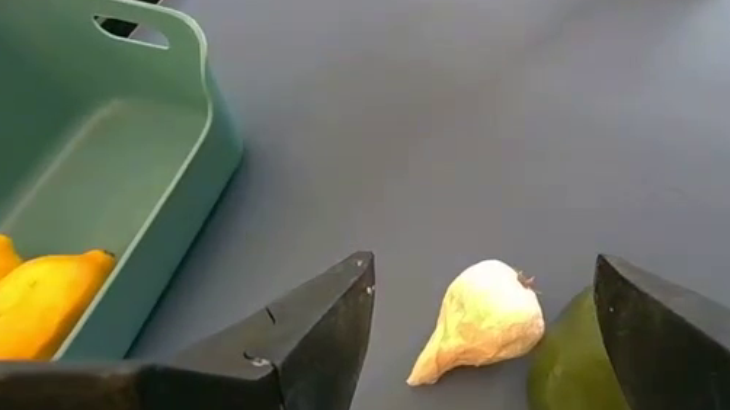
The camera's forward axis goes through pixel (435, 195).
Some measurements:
Input: Estimate the offset from the camera to the garlic bulb in centimetres, expressed along x right, y down, z forward.
Output: (2.3, 5.2, 19.2)
